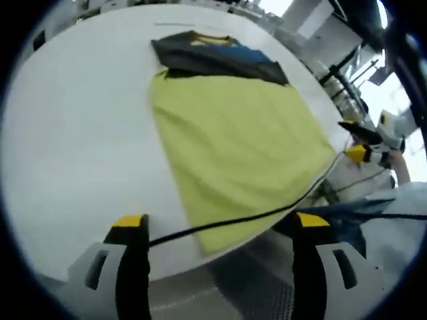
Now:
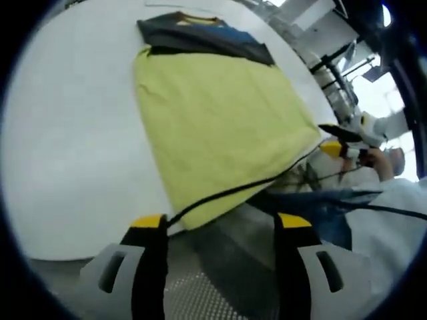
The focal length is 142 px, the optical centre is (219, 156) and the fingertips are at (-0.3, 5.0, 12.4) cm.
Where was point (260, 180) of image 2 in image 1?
[281, 206]
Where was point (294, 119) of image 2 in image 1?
[310, 140]
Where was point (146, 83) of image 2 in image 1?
[164, 106]
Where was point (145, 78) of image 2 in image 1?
[162, 101]
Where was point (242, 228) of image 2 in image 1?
[266, 256]
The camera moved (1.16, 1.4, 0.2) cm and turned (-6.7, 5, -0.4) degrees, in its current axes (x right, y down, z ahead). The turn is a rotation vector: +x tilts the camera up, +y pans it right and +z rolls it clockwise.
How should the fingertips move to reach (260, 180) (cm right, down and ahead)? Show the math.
Same point in image 1: (281, 206)
Lens distortion: too large to triangulate
Estimated depth ≈ 18.1 cm
Right of the camera ≈ 5.4 cm
Down from the camera ≈ 3.2 cm
From the fingertips = (right, down, depth) − fingertips = (5.4, 3.2, 18.1) − (-0.3, 5.0, 12.4) = (5.7, -1.8, 5.7) cm
If I closed now, would that point be between the fingertips? no
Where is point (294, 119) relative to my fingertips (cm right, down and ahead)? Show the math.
Same point in image 1: (310, 140)
Lens distortion: too large to triangulate
Estimated depth ≈ 26.7 cm
Right of the camera ≈ 16.1 cm
Down from the camera ≈ -7.9 cm
From the fingertips = (right, down, depth) − fingertips = (16.1, -7.9, 26.7) − (-0.3, 5.0, 12.4) = (16.4, -12.9, 14.3) cm
If I closed now, would that point be between the fingertips? no
